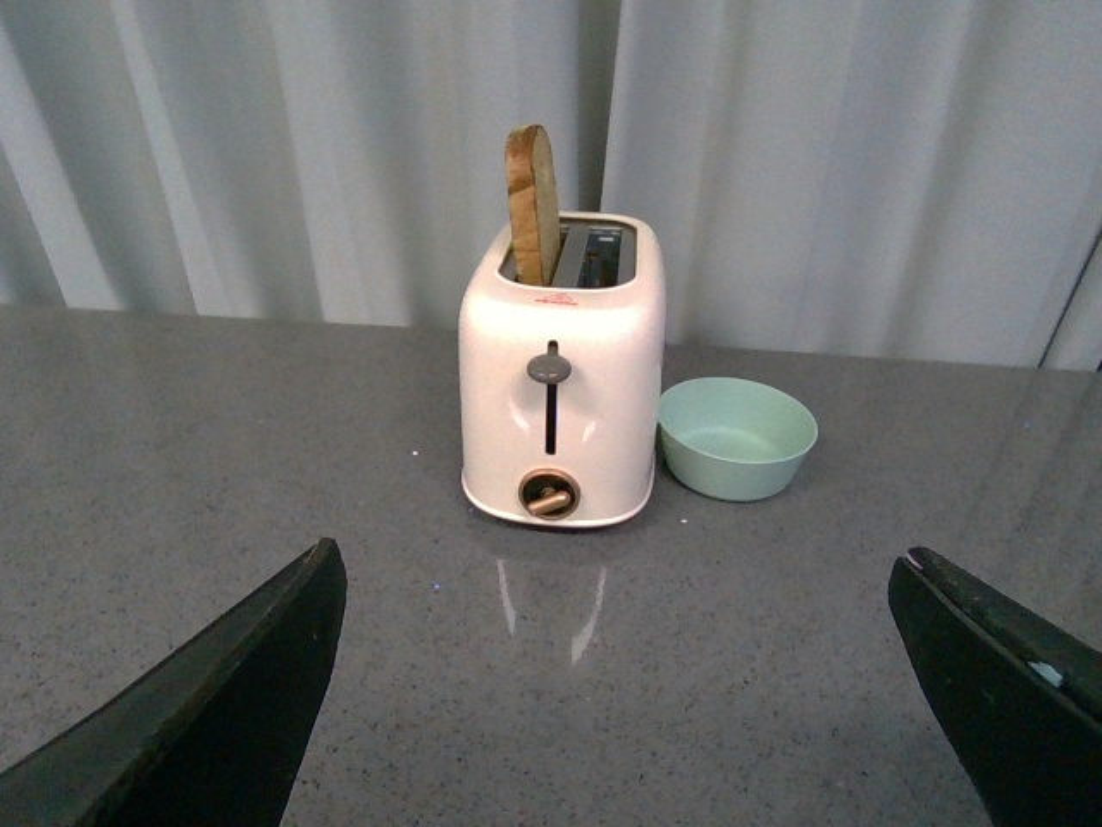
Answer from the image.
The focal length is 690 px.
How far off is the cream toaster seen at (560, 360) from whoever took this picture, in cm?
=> 37 centimetres
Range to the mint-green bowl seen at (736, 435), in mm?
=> 569 millimetres
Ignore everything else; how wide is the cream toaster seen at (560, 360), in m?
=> 0.12 metres
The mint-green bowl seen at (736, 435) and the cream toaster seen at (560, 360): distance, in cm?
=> 25 centimetres
